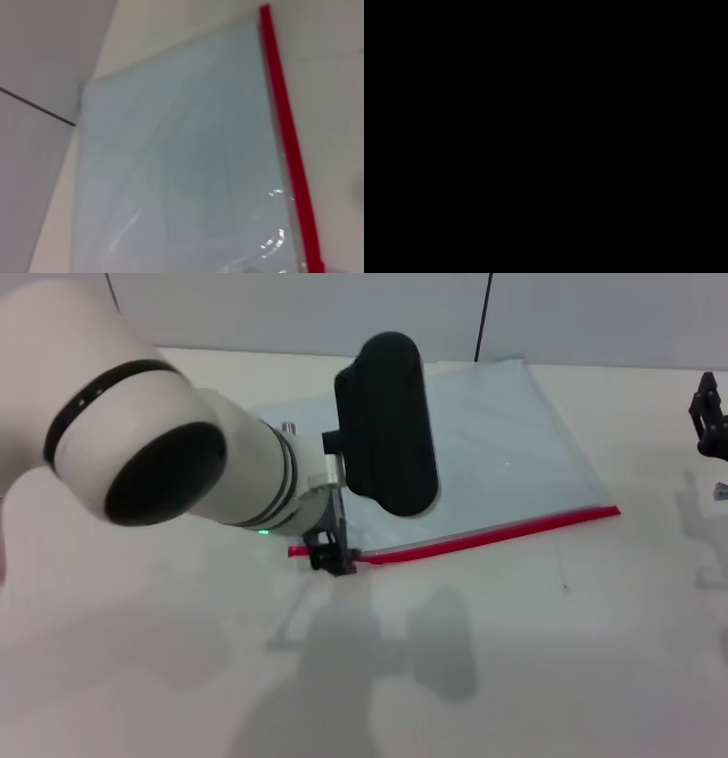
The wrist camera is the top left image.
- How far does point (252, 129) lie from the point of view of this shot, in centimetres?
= 31.0
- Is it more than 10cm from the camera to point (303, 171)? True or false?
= True
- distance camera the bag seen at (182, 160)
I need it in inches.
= 13.2
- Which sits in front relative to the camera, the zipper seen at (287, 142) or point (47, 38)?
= zipper seen at (287, 142)
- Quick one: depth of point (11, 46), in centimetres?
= 33.9
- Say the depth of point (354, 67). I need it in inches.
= 11.1
